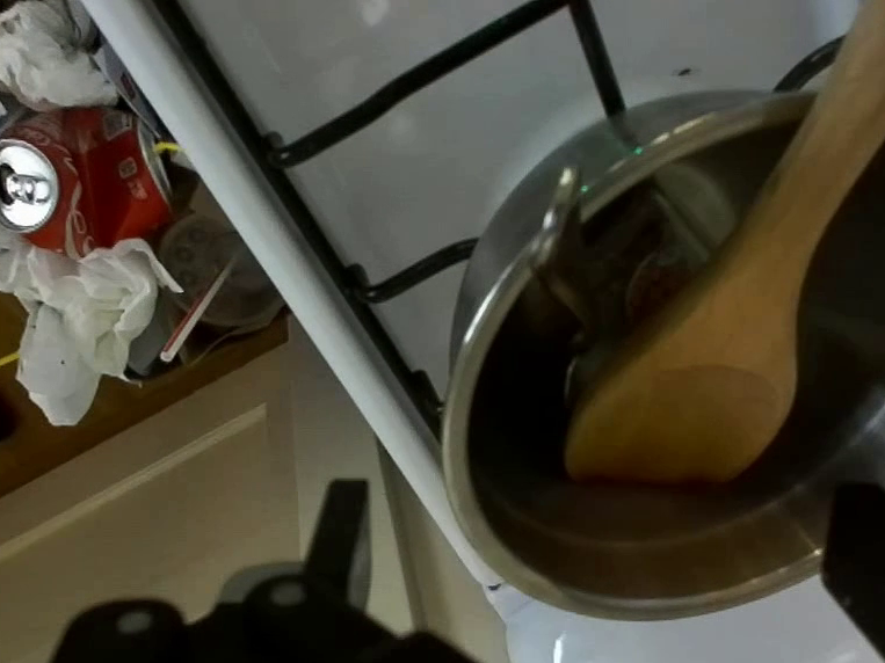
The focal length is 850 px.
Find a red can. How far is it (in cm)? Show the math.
Location: (80, 195)
Edges: (53, 111), (95, 249)
Size in the image = sqrt((95 - 53)**2 + (249 - 111)**2) = 144 px
True size ~ 8.3 cm
Distance from the camera = focal length * true size / size in the image = 850 * 8.3 / 144 = 49.0 cm
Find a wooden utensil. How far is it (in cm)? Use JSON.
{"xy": [683, 407], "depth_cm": 26.3}
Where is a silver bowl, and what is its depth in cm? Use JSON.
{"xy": [626, 552], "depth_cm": 29.1}
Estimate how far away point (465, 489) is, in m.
0.24
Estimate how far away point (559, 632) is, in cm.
41.4
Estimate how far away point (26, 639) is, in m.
1.03
